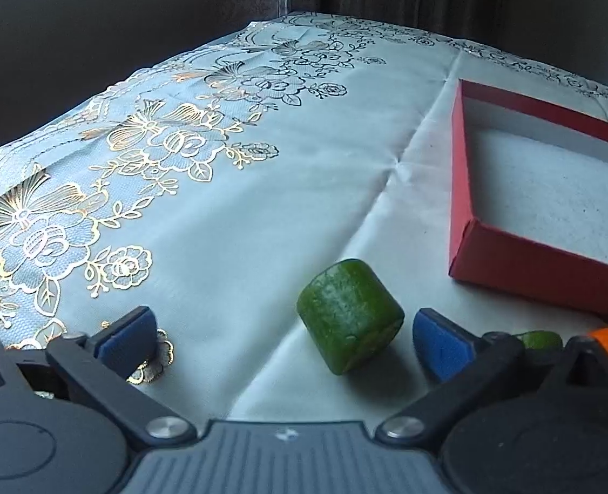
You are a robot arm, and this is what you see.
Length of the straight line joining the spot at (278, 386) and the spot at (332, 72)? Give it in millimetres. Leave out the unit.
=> 321
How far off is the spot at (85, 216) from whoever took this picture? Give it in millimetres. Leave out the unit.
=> 199
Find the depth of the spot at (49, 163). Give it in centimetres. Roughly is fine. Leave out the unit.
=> 23
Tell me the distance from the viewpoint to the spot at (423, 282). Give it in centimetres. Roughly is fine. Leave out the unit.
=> 18
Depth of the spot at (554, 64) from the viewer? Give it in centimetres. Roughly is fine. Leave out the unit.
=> 97
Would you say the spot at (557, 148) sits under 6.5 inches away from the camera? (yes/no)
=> No
